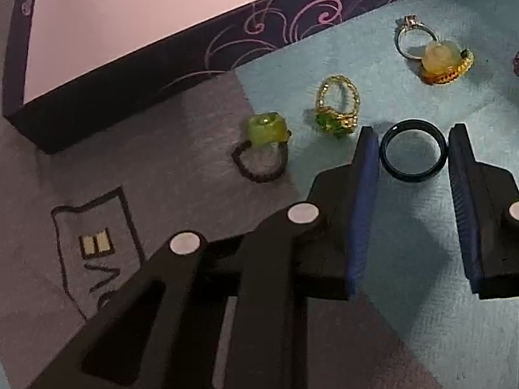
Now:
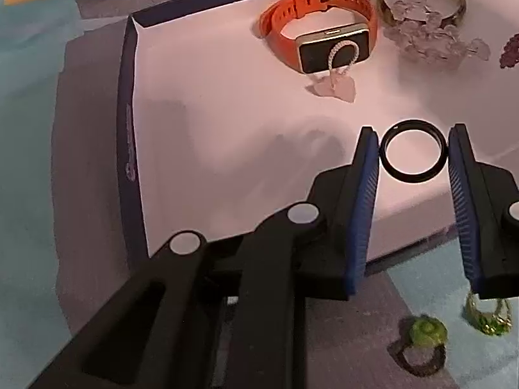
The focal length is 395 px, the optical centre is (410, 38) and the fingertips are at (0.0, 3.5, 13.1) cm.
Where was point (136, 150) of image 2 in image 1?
out of view
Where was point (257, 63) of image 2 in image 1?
out of view
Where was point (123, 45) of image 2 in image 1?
out of view
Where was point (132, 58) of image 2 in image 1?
out of view
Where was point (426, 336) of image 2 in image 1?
[260, 126]
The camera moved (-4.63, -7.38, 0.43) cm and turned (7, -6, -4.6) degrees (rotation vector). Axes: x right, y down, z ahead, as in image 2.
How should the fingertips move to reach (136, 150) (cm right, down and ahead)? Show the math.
Same point in image 1: out of view, so can't triangulate
Depth ≈ 15.4 cm
Right of the camera ≈ -13.5 cm
Down from the camera ≈ 5.5 cm
Offset = (right, down, depth) − fingertips = (-13.5, 5.5, 15.4) − (0.0, 3.5, 13.1) = (-13.5, 2.0, 2.3) cm
Would closing now pinch that exact spot? no
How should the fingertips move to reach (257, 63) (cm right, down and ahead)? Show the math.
Same point in image 1: out of view, so can't triangulate
Depth ≈ 22.3 cm
Right of the camera ≈ -9.1 cm
Down from the camera ≈ 1.5 cm
Offset = (right, down, depth) − fingertips = (-9.1, 1.5, 22.3) − (0.0, 3.5, 13.1) = (-9.1, -2.0, 9.2) cm
Would closing now pinch that exact spot? no
